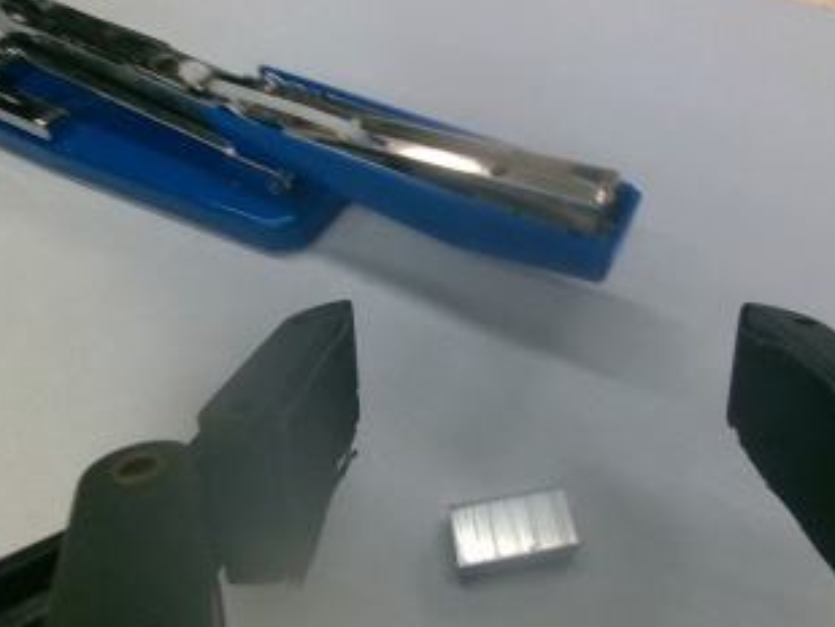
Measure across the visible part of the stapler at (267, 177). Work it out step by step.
Real size ≈ 4.8 cm
Endpoints: (247, 241), (301, 77)
Apparent size = √((301 − 247)² + (241 − 77)²) = 173 px
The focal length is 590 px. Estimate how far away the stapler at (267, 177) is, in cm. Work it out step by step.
Depth = focal length × real size ÷ apparent size = 590 × 4.8 ÷ 173 = 16.4 cm
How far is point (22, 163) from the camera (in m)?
0.183
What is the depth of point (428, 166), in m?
0.140
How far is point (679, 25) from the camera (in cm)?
26.1
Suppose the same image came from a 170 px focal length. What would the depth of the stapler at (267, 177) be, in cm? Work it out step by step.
Depth = focal length × real size ÷ apparent size = 170 × 4.8 ÷ 173 = 4.7 cm
